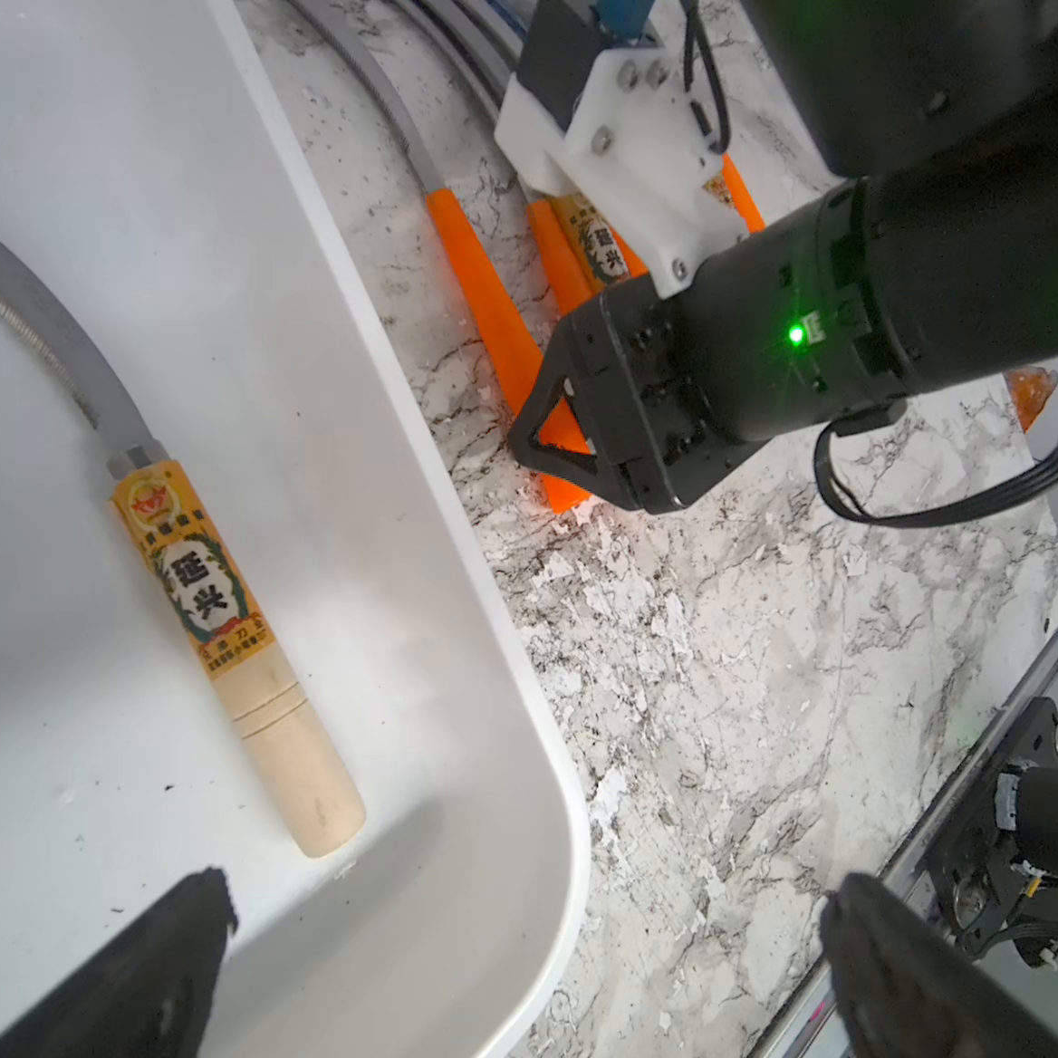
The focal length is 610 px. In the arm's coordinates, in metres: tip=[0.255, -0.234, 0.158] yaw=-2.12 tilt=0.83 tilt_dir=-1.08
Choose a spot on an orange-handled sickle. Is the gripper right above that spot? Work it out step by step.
Orange-handled sickle: at (511, 345)
Going straight down, the gripper lands at: (330, 792)
Error right in the picture ≈ 0.070 m
Error up in the picture ≈ 0.173 m
Picture right, in the arm's axes = (cos(yaw), sin(yaw)) = (cos(-2.12), sin(-2.12)) = (-0.522, -0.853)
Picture up, in the arm's axes = (-sin(yaw), cos(yaw)) = (0.853, -0.522)
Move = error right · picture right + error up · picture up = 0.070 · (-0.522, -0.853) + 0.173 · (0.853, -0.522) = (0.111, -0.150) m
New position = tip + move = (0.255, -0.234) + (0.111, -0.150) = (0.366, -0.384) m
Length of the move = √(0.111² + (-0.150)²) = 0.187 m
Lined up (within 0.02 m)? 0.187 ≥ 0.02, so no
